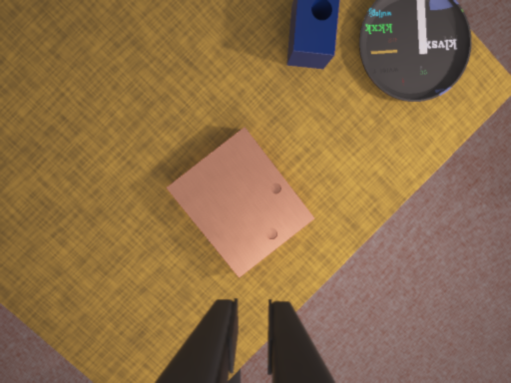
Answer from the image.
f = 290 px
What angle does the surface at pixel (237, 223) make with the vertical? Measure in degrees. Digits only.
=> 90
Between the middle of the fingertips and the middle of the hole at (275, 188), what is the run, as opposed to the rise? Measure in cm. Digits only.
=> 5.5
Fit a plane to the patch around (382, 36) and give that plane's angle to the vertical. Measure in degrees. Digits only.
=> 90
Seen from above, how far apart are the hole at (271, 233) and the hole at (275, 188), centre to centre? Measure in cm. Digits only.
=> 5.4
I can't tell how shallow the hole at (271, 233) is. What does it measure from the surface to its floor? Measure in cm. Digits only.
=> 0.3
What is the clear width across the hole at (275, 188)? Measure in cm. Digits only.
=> 1.3
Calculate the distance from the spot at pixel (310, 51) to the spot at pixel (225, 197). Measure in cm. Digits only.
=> 18.9
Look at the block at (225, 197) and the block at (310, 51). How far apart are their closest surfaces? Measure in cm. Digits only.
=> 9.5
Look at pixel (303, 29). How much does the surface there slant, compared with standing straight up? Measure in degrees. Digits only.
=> 90
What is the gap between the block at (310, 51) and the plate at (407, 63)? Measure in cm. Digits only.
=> 3.7
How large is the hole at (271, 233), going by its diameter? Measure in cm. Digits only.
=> 1.4
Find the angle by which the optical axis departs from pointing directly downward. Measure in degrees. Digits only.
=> 5
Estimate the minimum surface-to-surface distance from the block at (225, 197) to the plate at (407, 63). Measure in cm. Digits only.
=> 15.9
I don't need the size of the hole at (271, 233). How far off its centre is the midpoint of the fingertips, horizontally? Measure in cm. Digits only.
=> 3.7
